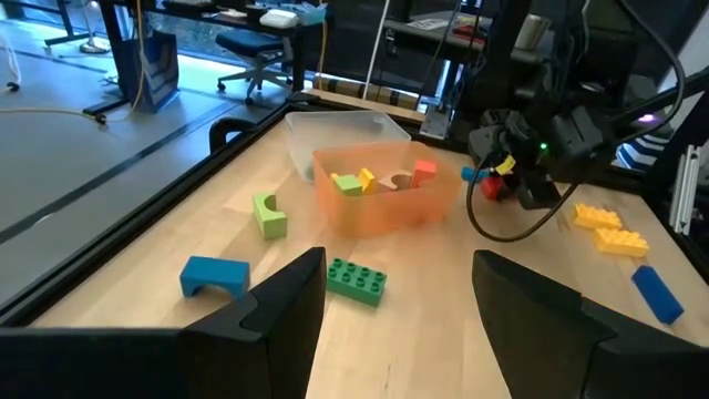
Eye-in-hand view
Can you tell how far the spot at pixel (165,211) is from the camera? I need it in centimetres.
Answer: Around 45.8 cm
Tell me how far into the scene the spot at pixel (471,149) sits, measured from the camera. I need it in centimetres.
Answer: Around 49.6 cm
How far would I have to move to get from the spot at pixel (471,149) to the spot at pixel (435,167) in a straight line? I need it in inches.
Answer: Around 2.3 in
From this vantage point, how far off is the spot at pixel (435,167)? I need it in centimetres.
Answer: Around 52.6 cm
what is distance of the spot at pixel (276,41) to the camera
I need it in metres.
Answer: Around 2.979 m
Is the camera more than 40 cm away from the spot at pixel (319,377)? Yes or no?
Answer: No
